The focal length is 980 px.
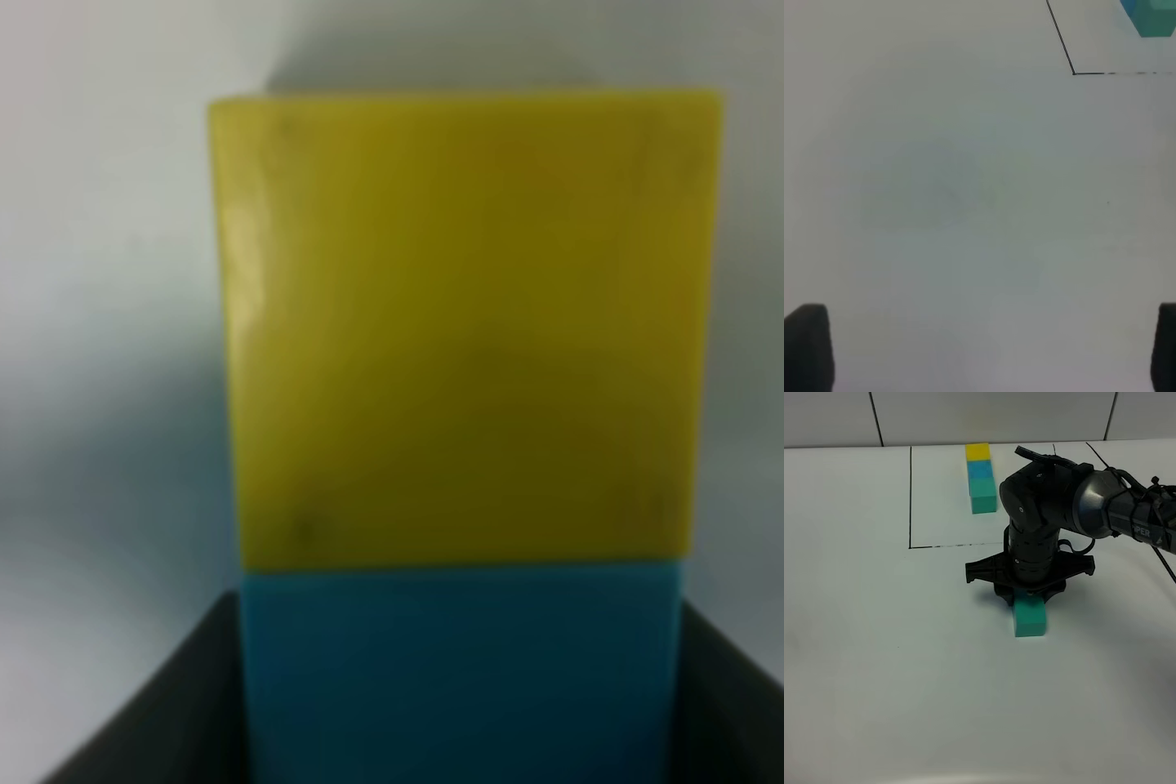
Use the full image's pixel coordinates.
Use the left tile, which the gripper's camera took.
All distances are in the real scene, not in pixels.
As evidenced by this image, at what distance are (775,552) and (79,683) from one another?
0.085 m

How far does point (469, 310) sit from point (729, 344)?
45mm

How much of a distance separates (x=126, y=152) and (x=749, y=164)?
0.070 metres

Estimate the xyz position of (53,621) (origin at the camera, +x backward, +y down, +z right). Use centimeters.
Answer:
(-10.8, 2.5, -3.7)

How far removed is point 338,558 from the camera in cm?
9.2

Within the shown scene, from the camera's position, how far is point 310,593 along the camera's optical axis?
9.3cm

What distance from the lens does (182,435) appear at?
12.1 cm

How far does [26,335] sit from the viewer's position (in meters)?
0.118

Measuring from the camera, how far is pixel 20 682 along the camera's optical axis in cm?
9.7

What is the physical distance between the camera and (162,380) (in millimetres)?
119

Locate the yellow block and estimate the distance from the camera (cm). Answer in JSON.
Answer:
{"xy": [462, 327], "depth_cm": 8.7}

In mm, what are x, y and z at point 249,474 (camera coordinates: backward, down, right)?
(-90, 8, -13)

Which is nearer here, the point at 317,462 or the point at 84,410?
the point at 317,462

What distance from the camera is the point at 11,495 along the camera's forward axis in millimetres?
124

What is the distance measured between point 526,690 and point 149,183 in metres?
0.069

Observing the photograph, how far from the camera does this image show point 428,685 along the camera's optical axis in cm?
9.6

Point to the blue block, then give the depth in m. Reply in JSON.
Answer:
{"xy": [462, 670], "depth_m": 0.095}
